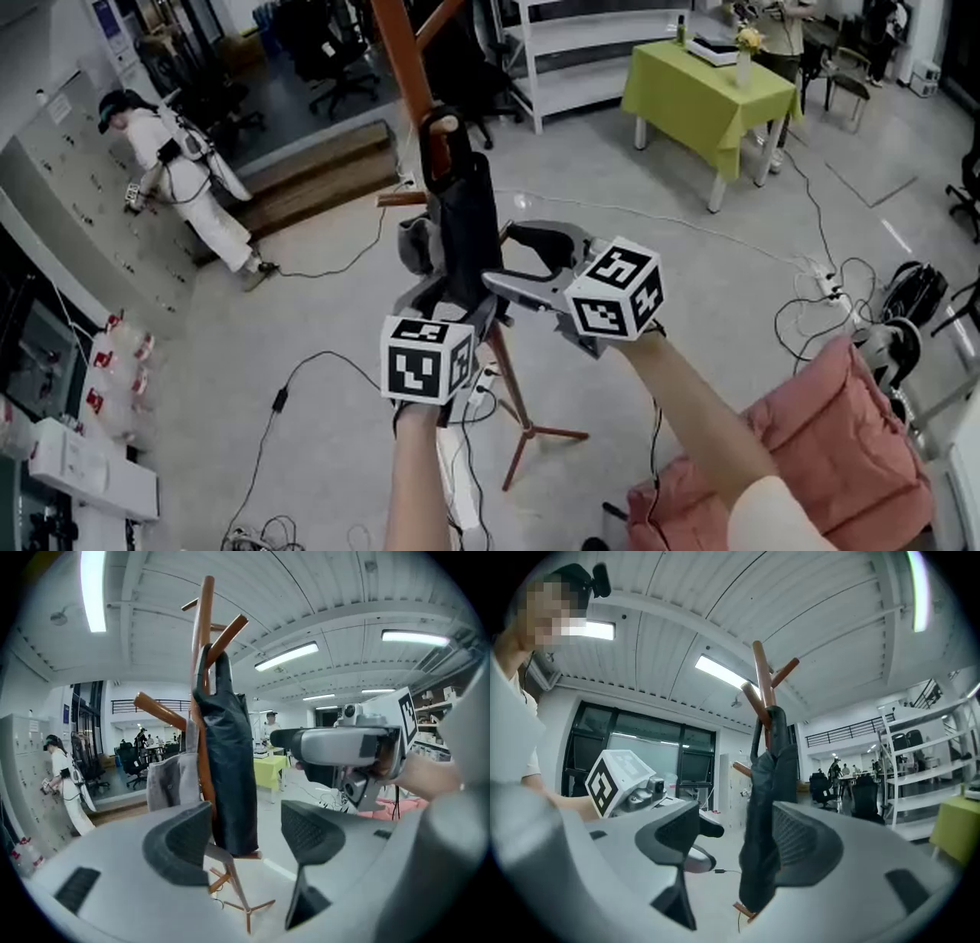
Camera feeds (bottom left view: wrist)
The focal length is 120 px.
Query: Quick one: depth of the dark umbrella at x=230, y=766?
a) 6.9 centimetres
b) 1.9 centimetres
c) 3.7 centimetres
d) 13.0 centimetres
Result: d) 13.0 centimetres
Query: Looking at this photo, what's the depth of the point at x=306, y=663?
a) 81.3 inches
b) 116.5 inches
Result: a) 81.3 inches
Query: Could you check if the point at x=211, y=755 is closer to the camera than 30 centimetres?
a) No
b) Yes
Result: b) Yes
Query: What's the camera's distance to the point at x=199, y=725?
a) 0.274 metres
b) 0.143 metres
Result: b) 0.143 metres
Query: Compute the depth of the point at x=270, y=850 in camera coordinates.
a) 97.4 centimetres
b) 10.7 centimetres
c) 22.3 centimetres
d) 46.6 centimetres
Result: a) 97.4 centimetres
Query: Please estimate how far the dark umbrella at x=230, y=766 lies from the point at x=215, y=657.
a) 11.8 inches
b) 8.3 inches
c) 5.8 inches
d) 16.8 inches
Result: c) 5.8 inches
